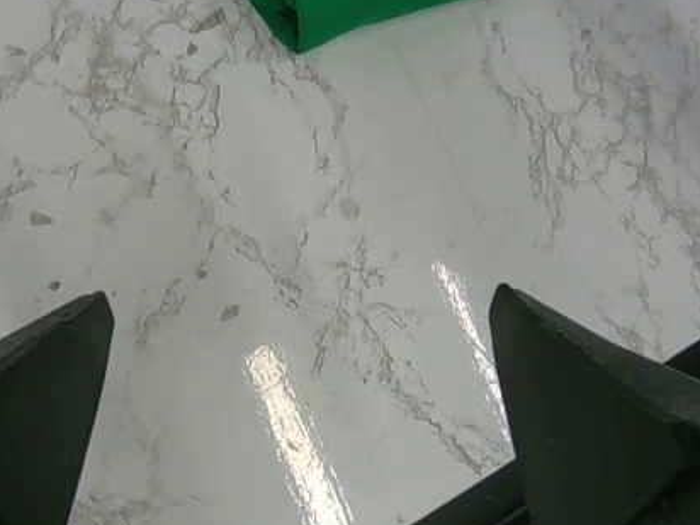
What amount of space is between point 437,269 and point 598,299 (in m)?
0.119

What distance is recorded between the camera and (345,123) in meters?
0.393

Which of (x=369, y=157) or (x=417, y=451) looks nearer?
(x=417, y=451)

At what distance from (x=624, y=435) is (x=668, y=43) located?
0.521 metres

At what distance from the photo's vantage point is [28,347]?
0.105 m

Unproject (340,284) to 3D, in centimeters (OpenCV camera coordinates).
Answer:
(-0.6, 1.2, 37.1)

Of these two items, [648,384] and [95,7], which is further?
[95,7]

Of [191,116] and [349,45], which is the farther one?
[349,45]

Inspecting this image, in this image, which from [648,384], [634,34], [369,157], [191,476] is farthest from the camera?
[634,34]

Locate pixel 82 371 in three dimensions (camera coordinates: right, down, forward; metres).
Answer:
(-0.053, 0.021, 0.129)

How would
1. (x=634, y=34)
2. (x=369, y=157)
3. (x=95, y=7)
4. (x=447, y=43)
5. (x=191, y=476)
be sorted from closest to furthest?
(x=191, y=476) < (x=95, y=7) < (x=369, y=157) < (x=447, y=43) < (x=634, y=34)

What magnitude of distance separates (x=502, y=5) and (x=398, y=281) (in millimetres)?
221

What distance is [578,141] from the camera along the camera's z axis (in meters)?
0.464

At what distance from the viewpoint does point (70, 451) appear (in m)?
0.122

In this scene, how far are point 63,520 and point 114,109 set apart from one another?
263 mm

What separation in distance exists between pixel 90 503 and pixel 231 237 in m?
0.144

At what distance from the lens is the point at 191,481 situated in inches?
12.56

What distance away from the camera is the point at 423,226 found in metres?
0.400

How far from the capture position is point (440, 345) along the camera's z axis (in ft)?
1.274

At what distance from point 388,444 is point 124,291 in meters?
0.160

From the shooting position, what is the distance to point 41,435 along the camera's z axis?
10.9 centimetres

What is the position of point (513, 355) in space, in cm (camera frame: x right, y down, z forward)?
(3.3, 1.9, 13.7)

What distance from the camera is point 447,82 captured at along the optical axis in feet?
1.410
